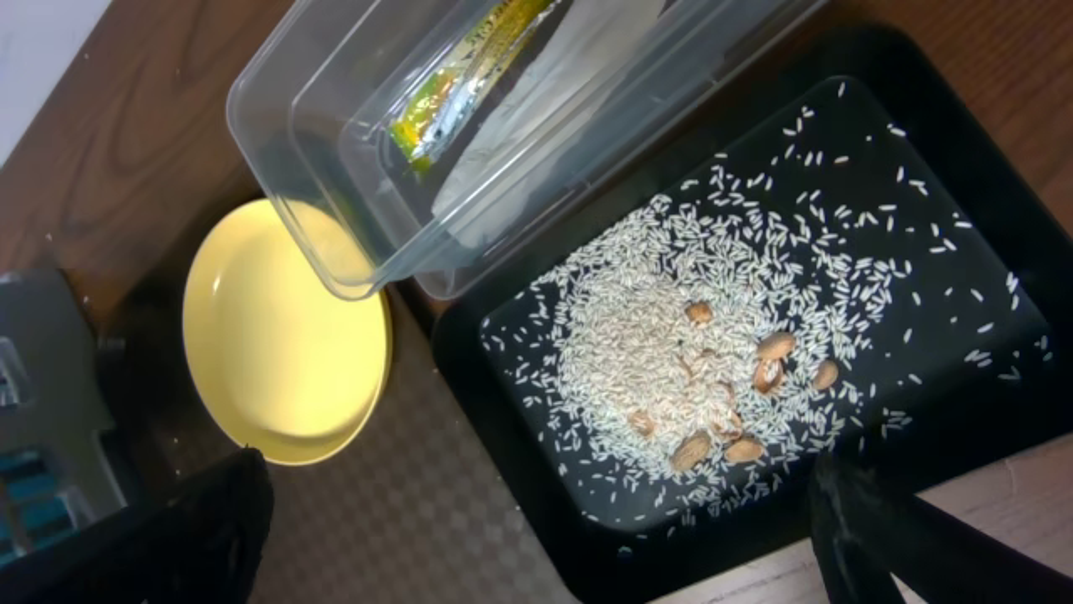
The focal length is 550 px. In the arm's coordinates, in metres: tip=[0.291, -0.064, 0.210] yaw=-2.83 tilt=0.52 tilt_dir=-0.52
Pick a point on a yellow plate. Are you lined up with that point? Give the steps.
Yellow plate: at (289, 344)
Spot straight below the gripper: (676, 343)
Gap right in the image: about -0.275 m
Gap up in the image: about -0.014 m
Image right, in the arm's axes = (cos(yaw), sin(yaw)) = (cos(-2.83), sin(-2.83)) = (-0.952, -0.307)
Image up, in the arm's axes = (-sin(yaw), cos(yaw)) = (0.307, -0.952)
Move = gap right * image right + gap up * image up = -0.275 * (-0.952, -0.307) + (-0.014) * (0.307, -0.952) = (0.258, 0.098) m
Target = tip + move = (0.291, -0.064) + (0.258, 0.098) = (0.549, 0.034) m
Distance to move = sqrt(0.258^2 + 0.098^2) = 0.276 m
Lined up (within 0.02 m)? 0.276 >= 0.02, so no
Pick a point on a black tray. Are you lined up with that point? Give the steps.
Black tray: at (956, 438)
Spot straight below the gripper: (676, 343)
Gap right in the image: about 0.128 m
Gap up in the image: about -0.037 m
Image right, in the arm's axes = (cos(yaw), sin(yaw)) = (cos(-2.83), sin(-2.83)) = (-0.952, -0.307)
Image up, in the arm's axes = (-sin(yaw), cos(yaw)) = (0.307, -0.952)
Move = gap right * image right + gap up * image up = 0.128 * (-0.952, -0.307) + (-0.037) * (0.307, -0.952) = (-0.133, -0.004) m
Target = tip + move = (0.291, -0.064) + (-0.133, -0.004) = (0.158, -0.068) m
Distance to move = sqrt((-0.133)^2 + (-0.004)^2) = 0.133 m
Lined up (within 0.02 m)? 0.133 >= 0.02, so no
